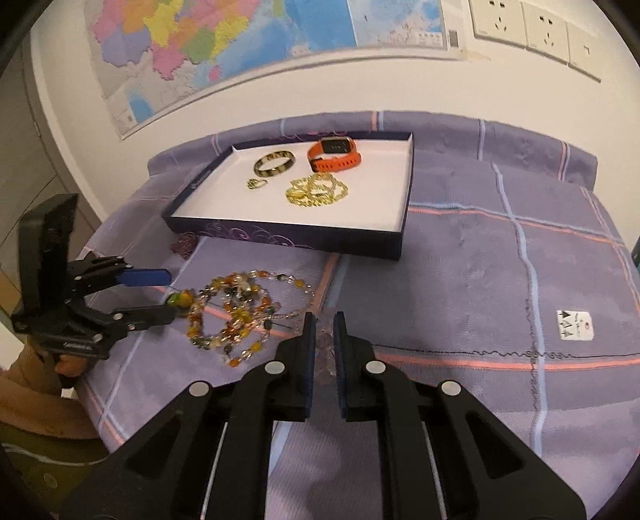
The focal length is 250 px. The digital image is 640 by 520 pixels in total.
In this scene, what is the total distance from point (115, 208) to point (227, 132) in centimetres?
102.1

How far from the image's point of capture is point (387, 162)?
0.941 ft

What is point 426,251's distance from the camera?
193 millimetres

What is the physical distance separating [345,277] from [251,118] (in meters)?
0.402

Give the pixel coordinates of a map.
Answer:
(240,40)

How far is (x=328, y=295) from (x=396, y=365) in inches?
2.93

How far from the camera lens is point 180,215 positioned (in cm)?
30.3

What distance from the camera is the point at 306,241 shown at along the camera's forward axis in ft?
0.695

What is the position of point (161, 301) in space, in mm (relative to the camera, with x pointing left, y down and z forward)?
(170, 46, 217)

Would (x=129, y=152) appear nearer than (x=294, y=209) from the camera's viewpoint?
No

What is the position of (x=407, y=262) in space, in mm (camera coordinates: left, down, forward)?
(-68, 4, 190)

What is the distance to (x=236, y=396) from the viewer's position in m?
0.060

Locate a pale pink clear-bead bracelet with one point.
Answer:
[325,352]

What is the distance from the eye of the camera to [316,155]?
32.5 cm

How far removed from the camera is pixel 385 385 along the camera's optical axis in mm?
67

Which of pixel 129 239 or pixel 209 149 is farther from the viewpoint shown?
pixel 209 149

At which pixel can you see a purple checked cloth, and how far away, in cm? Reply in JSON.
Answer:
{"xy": [480, 248], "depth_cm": 18.0}

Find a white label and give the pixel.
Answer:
(574, 324)

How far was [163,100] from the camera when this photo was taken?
41.6cm

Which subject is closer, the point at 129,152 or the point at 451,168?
the point at 451,168

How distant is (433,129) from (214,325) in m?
0.381
